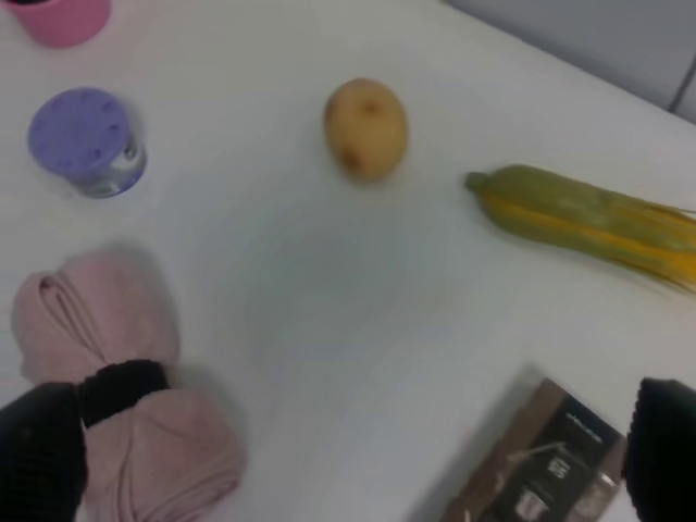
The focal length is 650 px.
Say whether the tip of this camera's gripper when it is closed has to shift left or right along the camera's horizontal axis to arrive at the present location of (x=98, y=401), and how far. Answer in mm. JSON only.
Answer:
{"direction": "left", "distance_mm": 157}

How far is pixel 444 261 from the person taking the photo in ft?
1.630

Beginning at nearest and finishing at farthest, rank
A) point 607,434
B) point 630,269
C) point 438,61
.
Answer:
1. point 607,434
2. point 630,269
3. point 438,61

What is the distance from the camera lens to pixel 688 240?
44.8 cm

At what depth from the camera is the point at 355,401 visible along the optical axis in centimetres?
45.7

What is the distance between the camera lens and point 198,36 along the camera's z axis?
23.65 inches

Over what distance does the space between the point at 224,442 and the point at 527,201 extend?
26.4 centimetres

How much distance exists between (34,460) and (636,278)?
0.464 metres

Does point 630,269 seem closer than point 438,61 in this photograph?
Yes

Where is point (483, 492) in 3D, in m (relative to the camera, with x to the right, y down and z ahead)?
(0.083, 0.137, 0.398)

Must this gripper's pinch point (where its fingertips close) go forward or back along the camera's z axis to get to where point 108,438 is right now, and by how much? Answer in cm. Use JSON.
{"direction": "forward", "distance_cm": 27.3}

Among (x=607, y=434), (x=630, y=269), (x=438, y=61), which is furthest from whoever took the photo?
(x=438, y=61)

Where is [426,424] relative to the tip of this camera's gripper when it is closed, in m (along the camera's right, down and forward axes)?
(0.051, 0.078, 0.328)

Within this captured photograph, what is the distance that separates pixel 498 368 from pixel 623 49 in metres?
0.260

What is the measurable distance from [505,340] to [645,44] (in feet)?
0.791

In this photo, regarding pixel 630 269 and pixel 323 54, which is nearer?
pixel 630 269

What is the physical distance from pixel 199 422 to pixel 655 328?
1.050 ft

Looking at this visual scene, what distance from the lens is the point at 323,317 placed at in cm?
48.4

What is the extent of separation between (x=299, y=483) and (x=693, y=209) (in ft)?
1.156

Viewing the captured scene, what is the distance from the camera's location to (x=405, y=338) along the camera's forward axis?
47.4cm

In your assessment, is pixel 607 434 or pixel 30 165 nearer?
pixel 607 434

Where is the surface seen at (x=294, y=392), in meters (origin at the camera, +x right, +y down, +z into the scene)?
(-0.036, 0.090, 0.463)

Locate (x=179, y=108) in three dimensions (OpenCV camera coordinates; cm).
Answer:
(-14.3, -13.5, 56.9)

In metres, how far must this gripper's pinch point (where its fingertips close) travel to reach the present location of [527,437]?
0.319

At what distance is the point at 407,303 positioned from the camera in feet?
1.590

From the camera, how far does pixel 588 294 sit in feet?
1.575

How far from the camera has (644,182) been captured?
512mm
